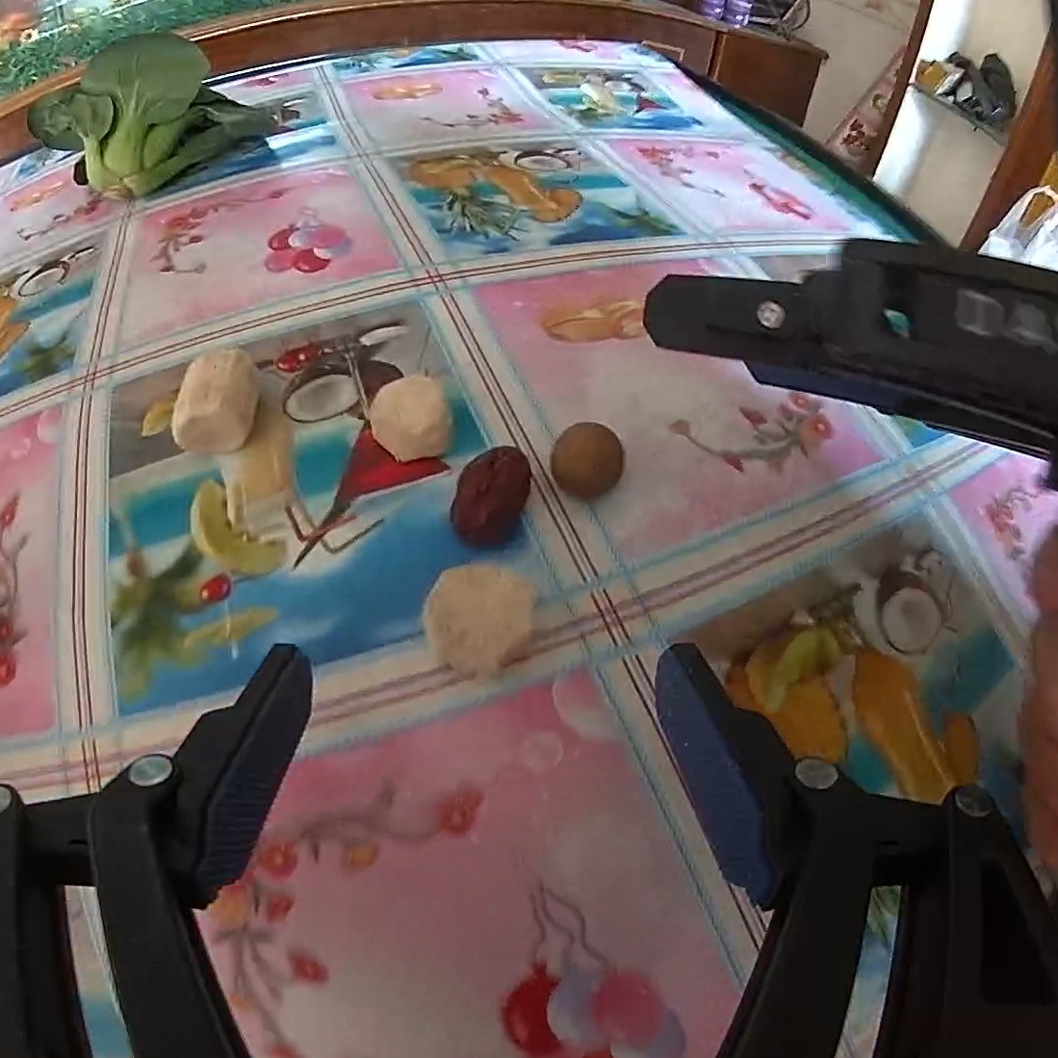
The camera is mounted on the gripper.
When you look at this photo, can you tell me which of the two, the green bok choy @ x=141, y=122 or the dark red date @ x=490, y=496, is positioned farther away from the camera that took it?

the green bok choy

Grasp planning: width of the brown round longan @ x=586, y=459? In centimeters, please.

2.1 centimeters

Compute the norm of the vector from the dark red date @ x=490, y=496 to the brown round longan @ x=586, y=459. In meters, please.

0.028 meters

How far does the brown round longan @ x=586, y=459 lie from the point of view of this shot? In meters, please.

0.159 meters

